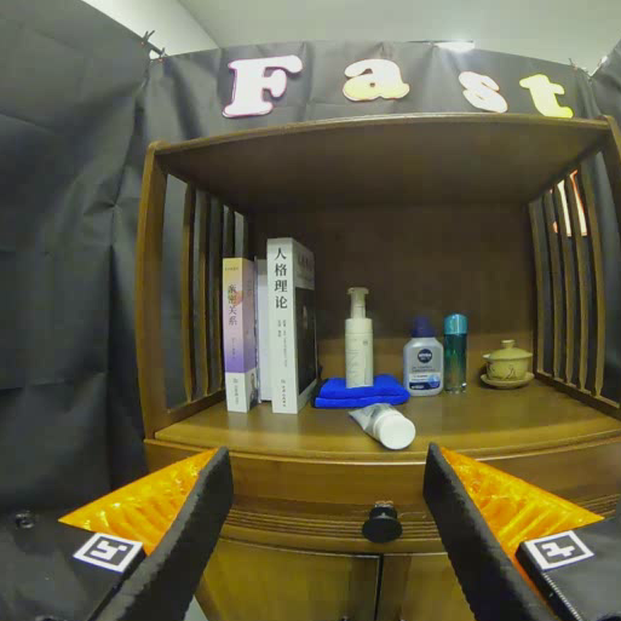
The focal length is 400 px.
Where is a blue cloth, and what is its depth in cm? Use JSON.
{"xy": [339, 397], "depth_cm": 53.3}
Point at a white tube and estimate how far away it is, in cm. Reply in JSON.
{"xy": [381, 421], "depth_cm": 36.6}
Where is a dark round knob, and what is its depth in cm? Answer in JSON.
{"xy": [381, 527], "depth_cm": 30.3}
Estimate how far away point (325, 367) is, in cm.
69.6
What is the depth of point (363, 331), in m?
0.602
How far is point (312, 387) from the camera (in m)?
0.600
